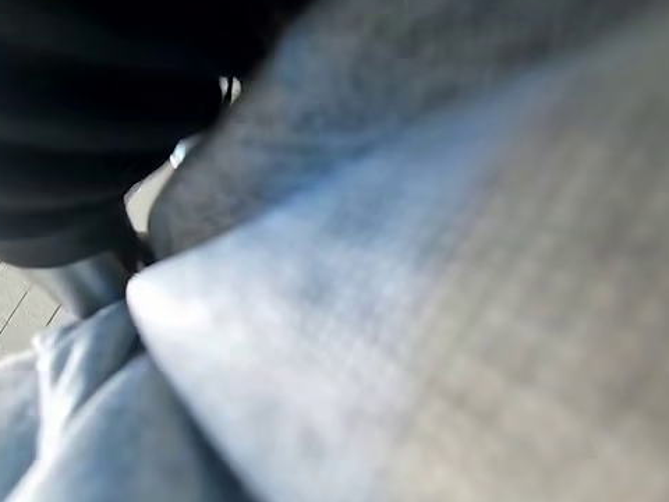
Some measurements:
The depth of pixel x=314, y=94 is 3 inches.
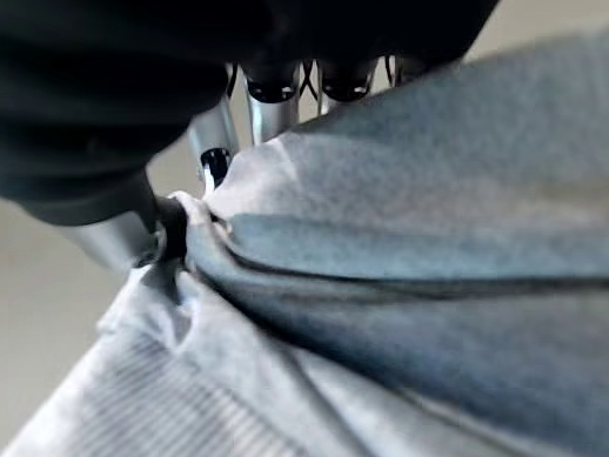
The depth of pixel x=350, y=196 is 3 inches.
